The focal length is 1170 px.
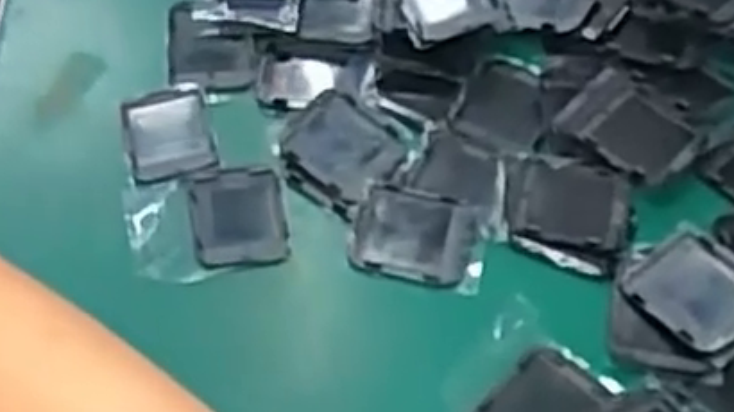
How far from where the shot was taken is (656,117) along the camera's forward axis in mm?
426

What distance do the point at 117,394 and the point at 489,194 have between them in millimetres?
159

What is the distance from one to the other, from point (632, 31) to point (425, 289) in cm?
13.4

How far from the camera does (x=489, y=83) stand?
44.8 cm

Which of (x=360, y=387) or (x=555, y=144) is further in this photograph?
(x=555, y=144)

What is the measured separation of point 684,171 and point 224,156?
0.529ft

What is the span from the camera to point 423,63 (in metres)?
0.436

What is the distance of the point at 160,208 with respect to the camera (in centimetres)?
40.2

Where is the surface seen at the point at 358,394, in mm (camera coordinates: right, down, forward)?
(-3, 60, 372)

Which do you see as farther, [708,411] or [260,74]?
[260,74]

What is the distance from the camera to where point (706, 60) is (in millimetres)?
447

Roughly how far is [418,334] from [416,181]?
0.060 m

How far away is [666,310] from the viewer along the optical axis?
0.386m

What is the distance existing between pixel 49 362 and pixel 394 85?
181 mm

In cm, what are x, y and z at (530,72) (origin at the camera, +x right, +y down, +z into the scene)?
(6.0, -4.9, 44.5)

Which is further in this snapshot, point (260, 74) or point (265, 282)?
point (260, 74)

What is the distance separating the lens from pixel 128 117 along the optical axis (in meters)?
0.433

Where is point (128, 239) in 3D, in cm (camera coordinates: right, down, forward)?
(-8.0, 1.1, 39.0)

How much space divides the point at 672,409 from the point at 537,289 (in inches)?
2.21

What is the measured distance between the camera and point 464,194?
0.412 m

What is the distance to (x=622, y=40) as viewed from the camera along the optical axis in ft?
1.473
